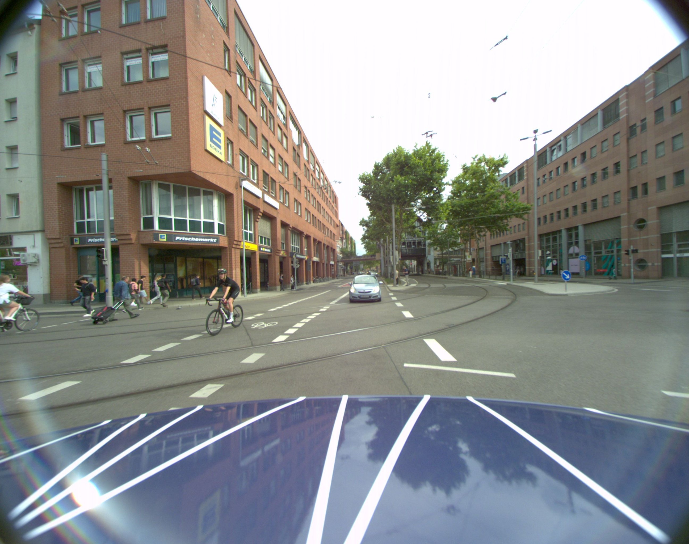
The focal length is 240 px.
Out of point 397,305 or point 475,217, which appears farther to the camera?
point 475,217

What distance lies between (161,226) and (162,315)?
621cm

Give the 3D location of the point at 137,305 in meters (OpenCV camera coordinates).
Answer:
(-10.61, 1.56, 12.29)

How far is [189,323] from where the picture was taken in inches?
352

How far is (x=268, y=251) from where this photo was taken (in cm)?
2356

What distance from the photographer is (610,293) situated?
1414cm

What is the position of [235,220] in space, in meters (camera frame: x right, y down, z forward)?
(-7.87, -3.87, 17.23)

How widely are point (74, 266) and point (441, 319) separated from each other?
838 inches

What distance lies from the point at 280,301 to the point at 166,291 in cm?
615

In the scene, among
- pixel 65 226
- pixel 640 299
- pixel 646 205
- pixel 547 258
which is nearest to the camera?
pixel 640 299

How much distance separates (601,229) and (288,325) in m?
38.8

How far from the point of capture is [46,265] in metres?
14.8

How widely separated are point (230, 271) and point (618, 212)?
3933cm

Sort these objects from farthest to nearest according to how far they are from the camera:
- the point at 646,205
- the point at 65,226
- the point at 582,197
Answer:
the point at 582,197 > the point at 646,205 > the point at 65,226

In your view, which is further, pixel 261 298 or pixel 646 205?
pixel 646 205

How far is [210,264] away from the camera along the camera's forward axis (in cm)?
2103

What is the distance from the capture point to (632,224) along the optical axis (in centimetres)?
2505

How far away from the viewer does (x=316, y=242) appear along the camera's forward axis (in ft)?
137

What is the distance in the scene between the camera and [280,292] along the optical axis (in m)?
23.2

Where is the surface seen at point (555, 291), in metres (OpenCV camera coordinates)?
(13.39, 1.05, 15.41)

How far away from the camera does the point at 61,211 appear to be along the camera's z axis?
572 inches

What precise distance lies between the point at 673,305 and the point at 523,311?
603 centimetres

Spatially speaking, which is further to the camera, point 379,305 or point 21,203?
point 21,203
